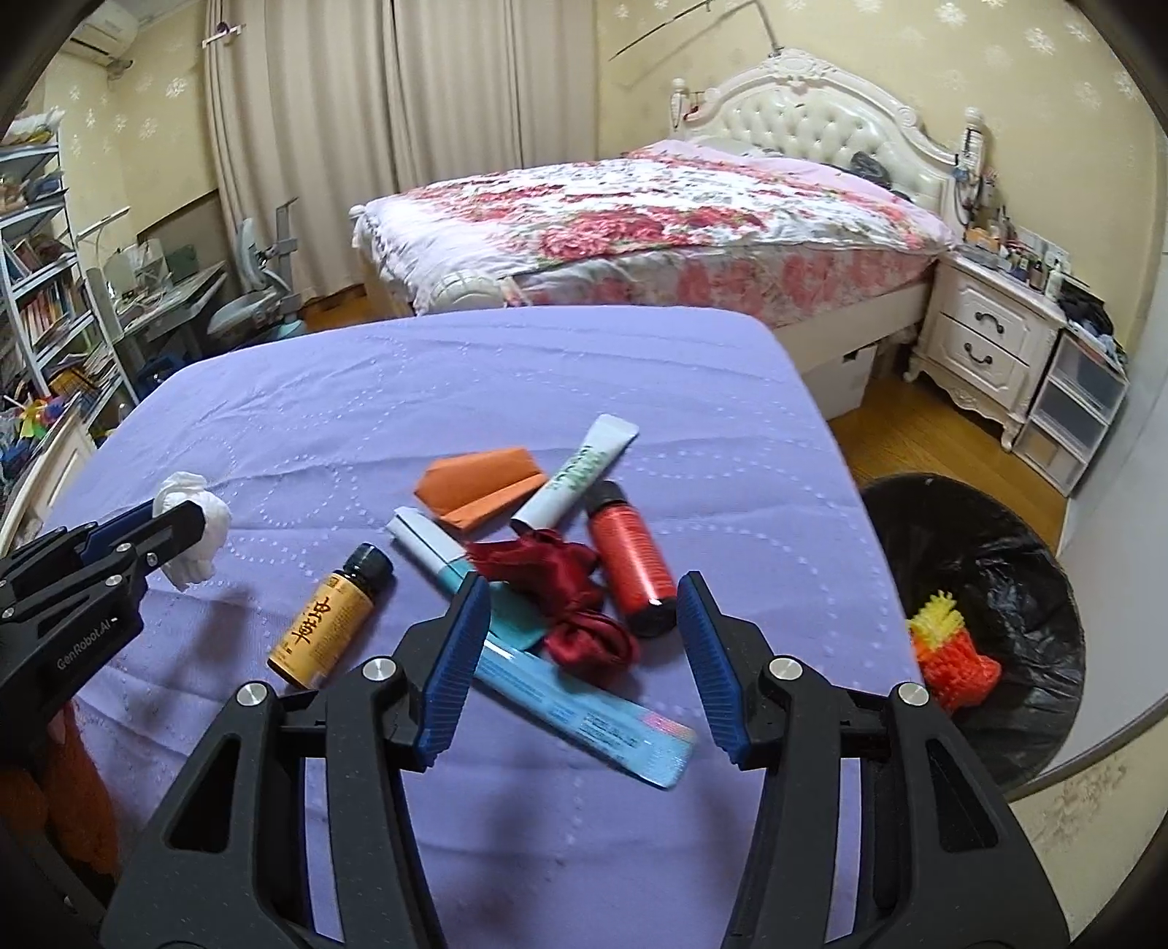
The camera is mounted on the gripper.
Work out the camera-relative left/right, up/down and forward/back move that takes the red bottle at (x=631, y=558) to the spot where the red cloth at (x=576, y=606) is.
left by 20 mm / down by 13 mm / back by 16 mm
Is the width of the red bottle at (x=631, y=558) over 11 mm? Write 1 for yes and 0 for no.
1
